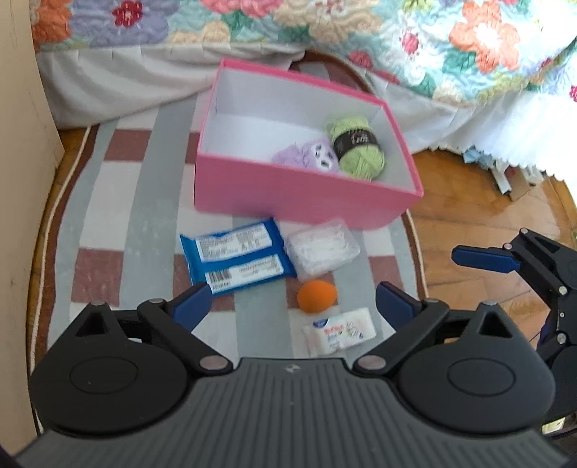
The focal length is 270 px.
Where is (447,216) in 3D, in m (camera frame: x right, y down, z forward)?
(0.338, -0.016, 0.513)

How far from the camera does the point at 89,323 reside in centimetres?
6.9

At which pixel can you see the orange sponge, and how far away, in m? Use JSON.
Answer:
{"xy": [316, 295], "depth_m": 0.297}

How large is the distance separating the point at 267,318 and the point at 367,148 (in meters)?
0.277

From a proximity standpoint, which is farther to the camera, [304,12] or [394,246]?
[394,246]

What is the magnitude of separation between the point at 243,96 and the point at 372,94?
22.4cm

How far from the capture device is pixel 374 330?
31.0 cm

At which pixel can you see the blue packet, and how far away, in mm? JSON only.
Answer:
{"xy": [238, 257], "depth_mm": 300}

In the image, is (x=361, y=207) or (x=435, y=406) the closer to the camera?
(x=435, y=406)

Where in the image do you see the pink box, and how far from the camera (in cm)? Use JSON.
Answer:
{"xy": [307, 202], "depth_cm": 32.2}

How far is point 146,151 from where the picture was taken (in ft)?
1.128

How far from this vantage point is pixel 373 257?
1.271 feet

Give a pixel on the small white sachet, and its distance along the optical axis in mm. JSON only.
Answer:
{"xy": [341, 333], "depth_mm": 293}

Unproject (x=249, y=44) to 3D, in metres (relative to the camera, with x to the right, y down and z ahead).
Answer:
(-0.069, -0.296, 0.371)

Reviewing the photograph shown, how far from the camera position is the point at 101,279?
248 millimetres

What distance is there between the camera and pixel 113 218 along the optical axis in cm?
28.5

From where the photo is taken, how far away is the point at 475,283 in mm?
454

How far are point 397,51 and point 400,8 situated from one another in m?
0.079

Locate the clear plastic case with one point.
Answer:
(321, 248)

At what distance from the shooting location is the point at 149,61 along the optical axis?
31.2cm

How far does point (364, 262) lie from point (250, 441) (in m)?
0.360

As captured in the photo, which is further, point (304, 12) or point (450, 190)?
point (450, 190)

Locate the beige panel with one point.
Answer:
[22, 180]
